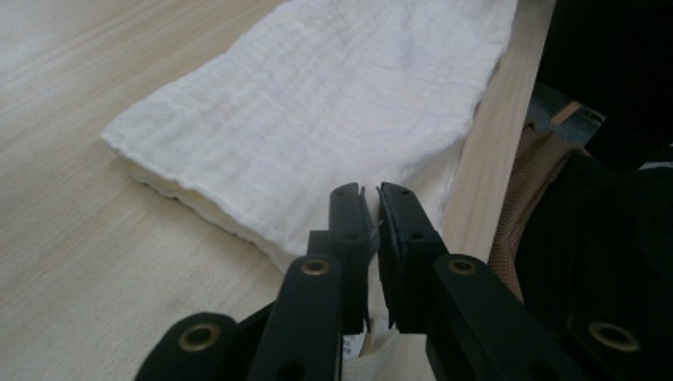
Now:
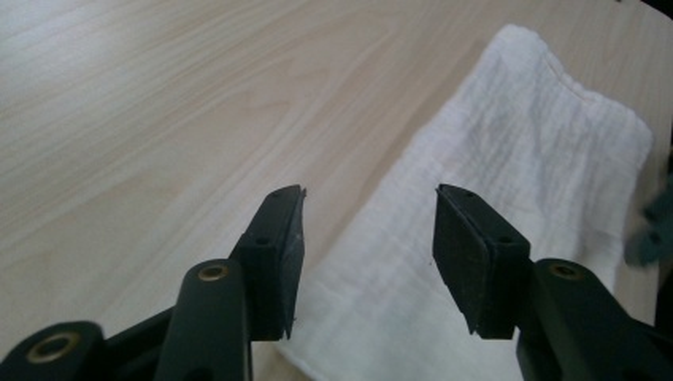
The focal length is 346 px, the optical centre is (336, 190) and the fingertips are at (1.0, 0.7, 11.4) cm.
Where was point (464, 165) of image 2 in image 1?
[324, 23]
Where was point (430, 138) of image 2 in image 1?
[293, 4]
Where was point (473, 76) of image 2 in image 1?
out of view
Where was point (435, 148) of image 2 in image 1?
[297, 9]
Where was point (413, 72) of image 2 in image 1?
out of view
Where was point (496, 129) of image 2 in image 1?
[363, 6]
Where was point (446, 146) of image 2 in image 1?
[307, 8]
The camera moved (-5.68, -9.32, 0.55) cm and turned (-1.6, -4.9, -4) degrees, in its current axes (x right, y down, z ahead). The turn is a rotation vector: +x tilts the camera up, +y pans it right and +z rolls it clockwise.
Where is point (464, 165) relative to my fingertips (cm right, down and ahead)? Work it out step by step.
Match in image 1: (324, 23)
Lens distortion: small
With the camera's turn undone = (324, 23) rotated by (1.6, 4.9, 4) degrees = (366, 11)
Disparity in y = 11 - 165 = -154 px
Pixels from centre = 11 - 190 = -179 px
Depth = (focal length * move down - pixels from centre * move ahead) / disparity = (346 * (-9.32) - (-179) * 0.55) / (-154) = (-3224.72 - (-98.45)) / (-154) = -3126.27 / (-154) = 20.3 cm
Right of the camera = (x - centre x) * depth / focal length = (464 - 336) * 20.3 / 346 = 7.5 cm
Down from the camera = (y - centre y) * depth / focal length = (165 - 190) * 20.3 / 346 = -1.5 cm
From the fingertips = (right, down, depth) - fingertips = (7.5, -1.5, 20.3) - (1.0, 0.7, 11.4) = (6.5, -2.2, 8.9) cm
Is that point where the fingertips would close? no
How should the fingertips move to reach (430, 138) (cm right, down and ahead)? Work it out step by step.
Match in image 1: (293, 4)
Lens distortion: small
With the camera's turn undone = (293, 4) rotated by (1.6, 4.9, 4) degrees = (336, -9)
Disparity in y = -9 - 138 = -147 px
Pixels from centre = -9 - 190 = -199 px
Depth = (focal length * move down - pixels from centre * move ahead) / disparity = (346 * (-9.32) - (-199) * 0.55) / (-147) = (-3224.72 - (-109.45)) / (-147) = -3115.27 / (-147) = 21.2 cm
Right of the camera = (x - centre x) * depth / focal length = (430 - 336) * 21.2 / 346 = 5.8 cm
Down from the camera = (y - centre y) * depth / focal length = (138 - 190) * 21.2 / 346 = -3.2 cm
From the fingertips = (right, down, depth) - fingertips = (5.8, -3.2, 21.2) - (1.0, 0.7, 11.4) = (4.8, -3.9, 9.8) cm
Is that point where the fingertips would close? no
